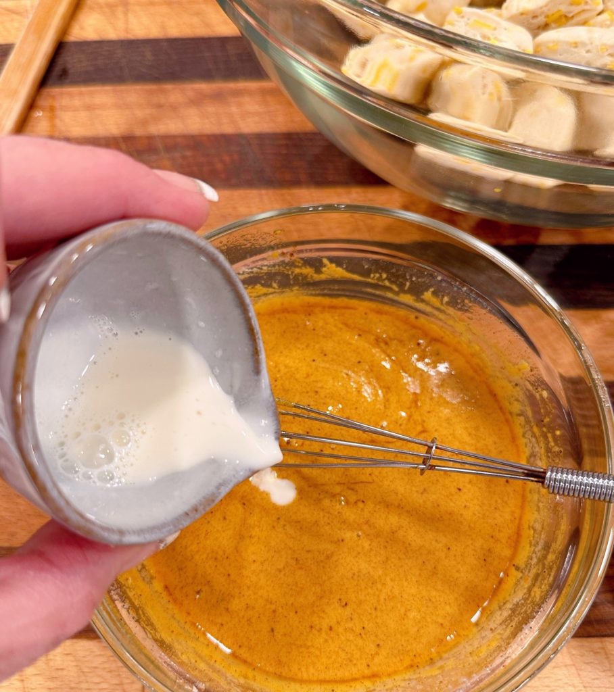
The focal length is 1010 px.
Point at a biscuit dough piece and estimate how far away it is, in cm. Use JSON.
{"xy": [392, 67], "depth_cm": 36.8}
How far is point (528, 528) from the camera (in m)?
0.423
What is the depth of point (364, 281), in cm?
47.1
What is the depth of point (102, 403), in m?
0.328
